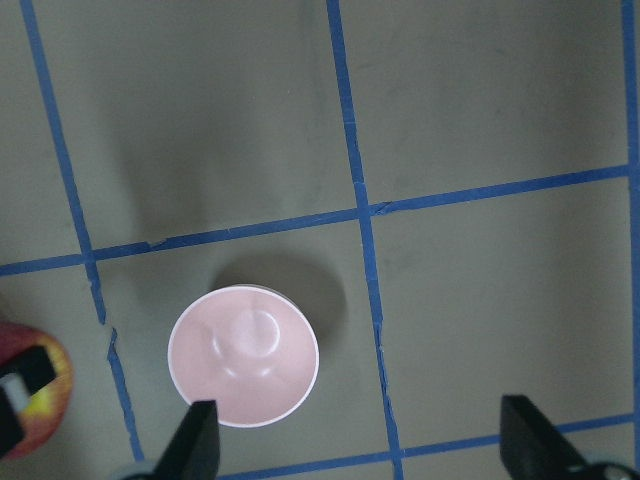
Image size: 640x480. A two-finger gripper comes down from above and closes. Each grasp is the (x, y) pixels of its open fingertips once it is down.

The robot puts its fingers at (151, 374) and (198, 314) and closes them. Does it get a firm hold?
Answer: No

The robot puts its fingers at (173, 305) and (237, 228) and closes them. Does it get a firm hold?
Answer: No

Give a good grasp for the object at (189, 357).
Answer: [[246, 341], [326, 369]]

